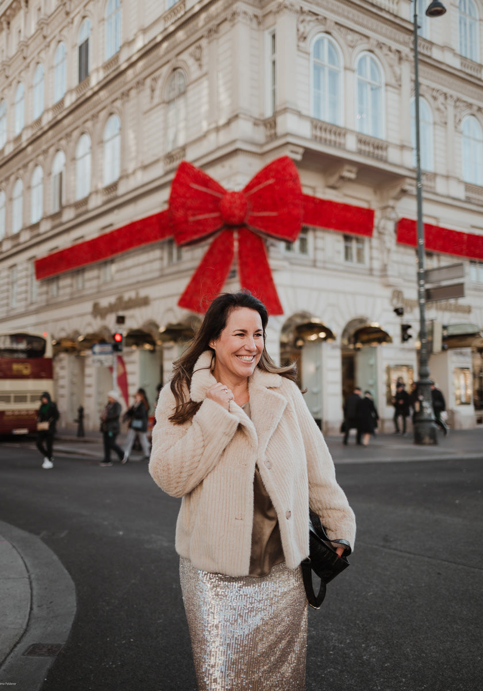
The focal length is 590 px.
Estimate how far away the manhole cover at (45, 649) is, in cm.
365.2
